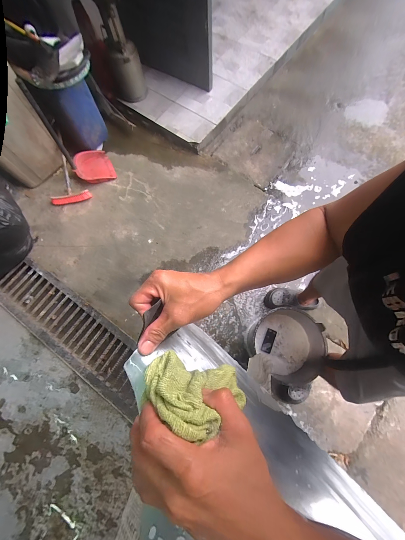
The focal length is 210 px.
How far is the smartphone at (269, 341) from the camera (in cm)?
99.7
